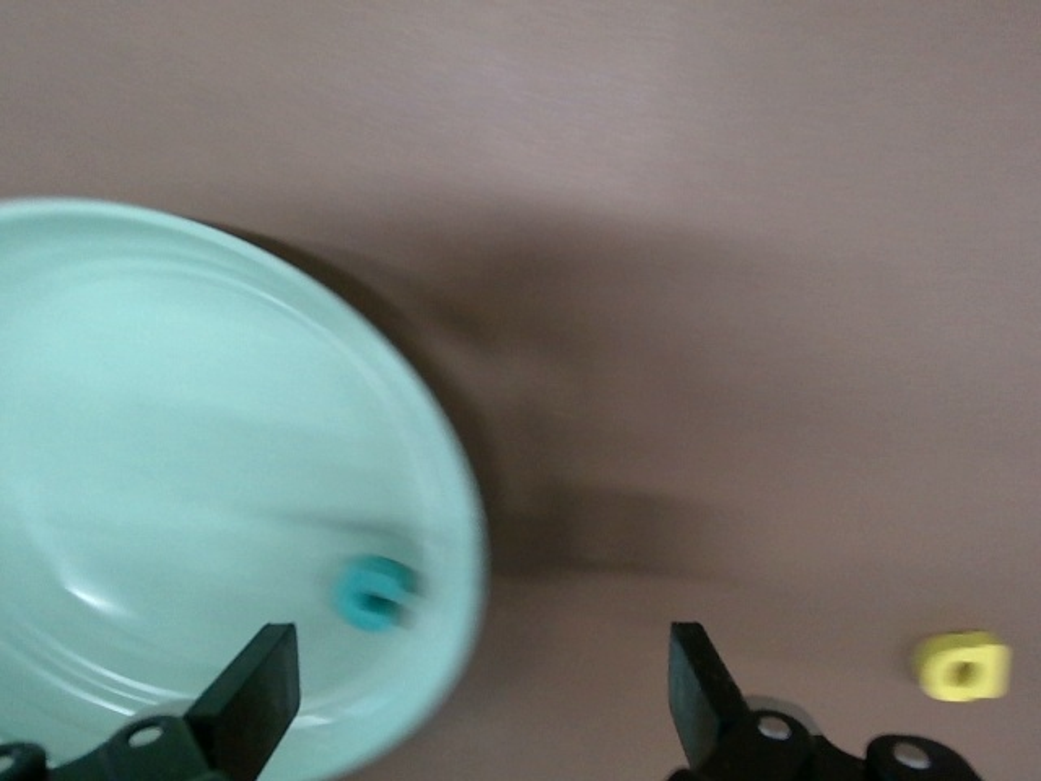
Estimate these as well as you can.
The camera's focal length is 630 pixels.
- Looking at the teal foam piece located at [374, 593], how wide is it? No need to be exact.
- About 2 centimeters
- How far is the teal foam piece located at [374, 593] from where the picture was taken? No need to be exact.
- About 21 centimeters
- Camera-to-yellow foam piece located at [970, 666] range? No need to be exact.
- About 22 centimeters
